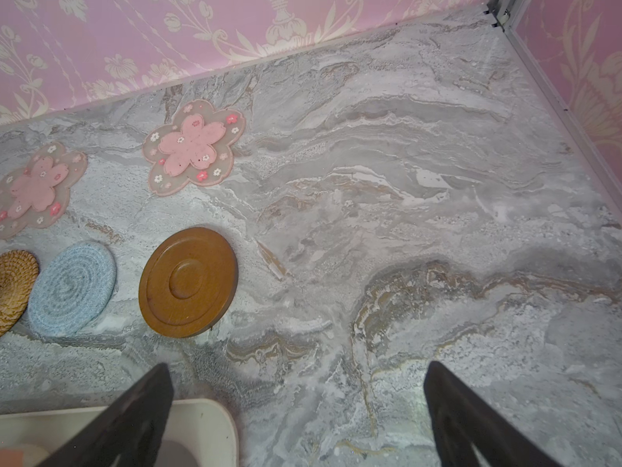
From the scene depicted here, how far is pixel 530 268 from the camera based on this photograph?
244 millimetres

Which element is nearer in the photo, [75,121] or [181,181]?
[181,181]

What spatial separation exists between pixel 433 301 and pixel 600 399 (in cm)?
12.1

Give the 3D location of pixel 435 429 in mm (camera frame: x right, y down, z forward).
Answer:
(41, 60, 90)

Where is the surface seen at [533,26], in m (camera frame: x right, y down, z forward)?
(0.308, -0.271, 0.378)

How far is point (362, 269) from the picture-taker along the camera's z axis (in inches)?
10.27

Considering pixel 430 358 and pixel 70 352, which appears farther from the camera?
pixel 70 352

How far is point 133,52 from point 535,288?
58.7 centimetres

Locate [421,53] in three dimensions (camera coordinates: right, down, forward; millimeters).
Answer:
(148, -228, 359)

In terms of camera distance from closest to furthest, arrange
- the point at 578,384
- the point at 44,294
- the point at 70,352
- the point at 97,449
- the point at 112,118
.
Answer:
the point at 97,449 < the point at 578,384 < the point at 70,352 < the point at 44,294 < the point at 112,118

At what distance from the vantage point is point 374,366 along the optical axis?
230 millimetres

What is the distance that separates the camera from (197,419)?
22.8 cm

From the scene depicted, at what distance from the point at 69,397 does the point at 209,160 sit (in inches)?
11.07

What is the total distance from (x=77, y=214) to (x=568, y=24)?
0.666m

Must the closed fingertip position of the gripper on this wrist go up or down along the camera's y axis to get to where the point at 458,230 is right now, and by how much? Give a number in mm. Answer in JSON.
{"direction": "up", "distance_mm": 51}

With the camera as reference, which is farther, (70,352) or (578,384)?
(70,352)

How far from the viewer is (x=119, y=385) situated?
251 mm

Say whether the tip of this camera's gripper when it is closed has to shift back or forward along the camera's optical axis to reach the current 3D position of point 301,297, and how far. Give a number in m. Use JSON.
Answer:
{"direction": "forward", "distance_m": 0.164}

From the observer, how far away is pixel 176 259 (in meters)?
0.285

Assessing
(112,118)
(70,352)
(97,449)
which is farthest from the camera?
(112,118)

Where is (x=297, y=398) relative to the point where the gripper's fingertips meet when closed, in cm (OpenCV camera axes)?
(-0.5, 8.4, 13.3)

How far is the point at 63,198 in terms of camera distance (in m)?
0.349

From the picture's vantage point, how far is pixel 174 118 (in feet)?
1.238

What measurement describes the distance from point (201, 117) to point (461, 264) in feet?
1.212

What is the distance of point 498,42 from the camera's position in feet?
1.137

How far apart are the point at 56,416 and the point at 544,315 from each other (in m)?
0.447

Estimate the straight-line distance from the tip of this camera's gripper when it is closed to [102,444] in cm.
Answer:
5.5
